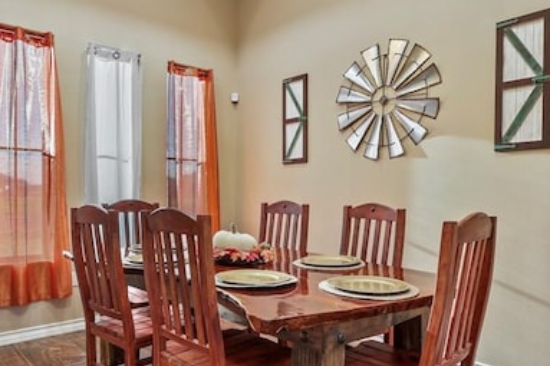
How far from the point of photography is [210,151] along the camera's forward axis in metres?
4.37

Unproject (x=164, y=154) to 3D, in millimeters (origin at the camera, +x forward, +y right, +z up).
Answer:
(4098, -1010, 253)

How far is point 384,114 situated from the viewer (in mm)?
3378

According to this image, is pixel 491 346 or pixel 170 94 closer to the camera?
pixel 491 346

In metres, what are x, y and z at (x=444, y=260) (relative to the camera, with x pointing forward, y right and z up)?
(1.32, 0.49, -0.23)

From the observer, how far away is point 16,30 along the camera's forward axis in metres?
3.30

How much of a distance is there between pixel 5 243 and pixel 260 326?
2665 millimetres

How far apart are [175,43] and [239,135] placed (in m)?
1.05

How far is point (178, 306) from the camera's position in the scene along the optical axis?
5.50 feet

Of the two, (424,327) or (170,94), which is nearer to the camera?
(424,327)

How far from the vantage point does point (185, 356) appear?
1724 mm

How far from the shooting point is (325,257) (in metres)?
2.37

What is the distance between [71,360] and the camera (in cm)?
284

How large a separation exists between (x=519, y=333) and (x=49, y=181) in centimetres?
336

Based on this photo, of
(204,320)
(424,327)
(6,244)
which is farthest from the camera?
(6,244)

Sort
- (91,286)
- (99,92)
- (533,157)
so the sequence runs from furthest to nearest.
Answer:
1. (99,92)
2. (533,157)
3. (91,286)

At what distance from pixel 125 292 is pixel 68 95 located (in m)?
2.22

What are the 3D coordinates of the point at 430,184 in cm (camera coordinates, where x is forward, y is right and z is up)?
(311, 104, -2)

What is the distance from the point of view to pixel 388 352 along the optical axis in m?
1.81

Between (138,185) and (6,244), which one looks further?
(138,185)

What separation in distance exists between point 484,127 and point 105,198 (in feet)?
9.37

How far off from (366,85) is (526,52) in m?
1.08

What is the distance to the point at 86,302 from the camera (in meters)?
2.24
